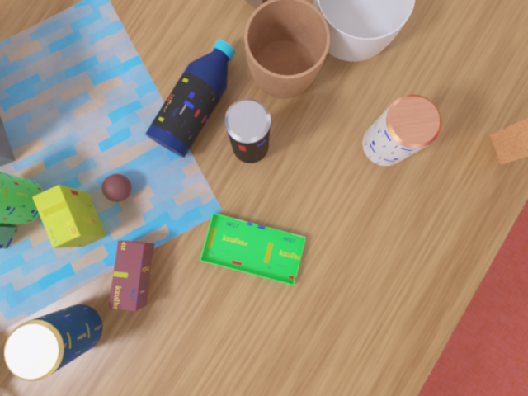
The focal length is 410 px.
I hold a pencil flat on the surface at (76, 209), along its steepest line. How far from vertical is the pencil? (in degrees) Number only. 0
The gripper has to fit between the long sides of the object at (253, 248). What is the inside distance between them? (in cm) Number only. 7
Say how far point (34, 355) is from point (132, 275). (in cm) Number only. 14
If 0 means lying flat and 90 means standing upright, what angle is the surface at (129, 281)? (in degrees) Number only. 0
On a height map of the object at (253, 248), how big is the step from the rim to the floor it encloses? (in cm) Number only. 1
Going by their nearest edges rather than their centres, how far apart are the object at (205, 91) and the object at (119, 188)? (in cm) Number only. 6
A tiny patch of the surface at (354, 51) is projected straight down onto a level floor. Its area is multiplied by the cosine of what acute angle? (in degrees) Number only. 87
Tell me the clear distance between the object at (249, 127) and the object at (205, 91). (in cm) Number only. 4
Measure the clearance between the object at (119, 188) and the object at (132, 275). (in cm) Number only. 6
